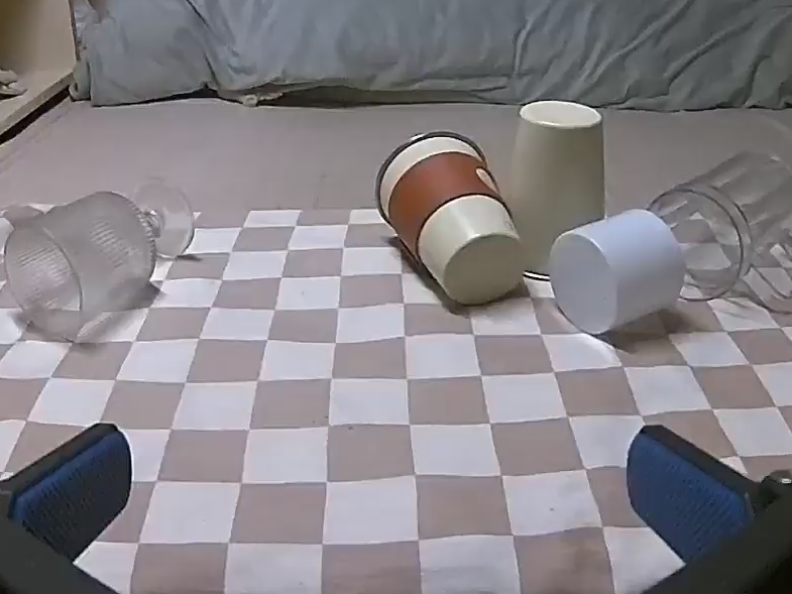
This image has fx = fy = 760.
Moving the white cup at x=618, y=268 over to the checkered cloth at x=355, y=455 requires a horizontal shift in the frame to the left.
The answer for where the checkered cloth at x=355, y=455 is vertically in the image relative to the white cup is down.
